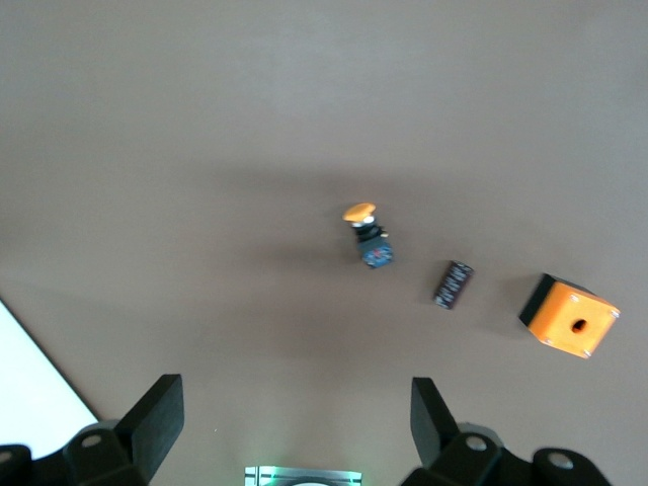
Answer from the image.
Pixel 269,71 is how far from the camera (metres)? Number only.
0.453
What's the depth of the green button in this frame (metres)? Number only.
Green button not visible
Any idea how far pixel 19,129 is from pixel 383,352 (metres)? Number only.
0.558
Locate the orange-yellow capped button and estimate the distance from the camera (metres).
368,234, 0.494 meters
